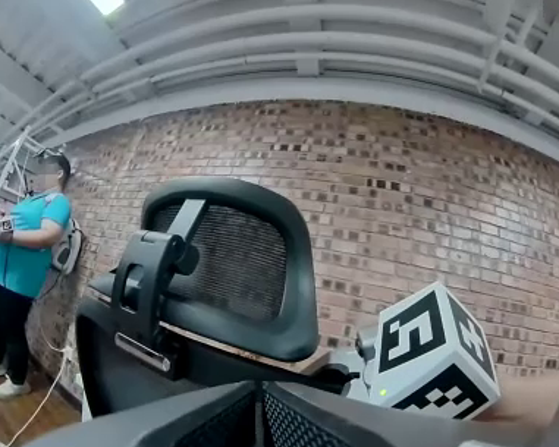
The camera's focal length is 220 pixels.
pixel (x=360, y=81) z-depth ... 147.0 cm
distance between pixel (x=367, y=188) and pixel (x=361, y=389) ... 108.9 cm
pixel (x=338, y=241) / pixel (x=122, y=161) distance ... 178.1 cm
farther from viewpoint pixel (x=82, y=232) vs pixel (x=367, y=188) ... Pixel (x=82, y=232)
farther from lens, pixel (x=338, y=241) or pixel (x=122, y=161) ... Pixel (x=122, y=161)
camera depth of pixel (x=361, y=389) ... 14.6 cm
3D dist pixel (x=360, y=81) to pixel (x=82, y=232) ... 235.2 cm
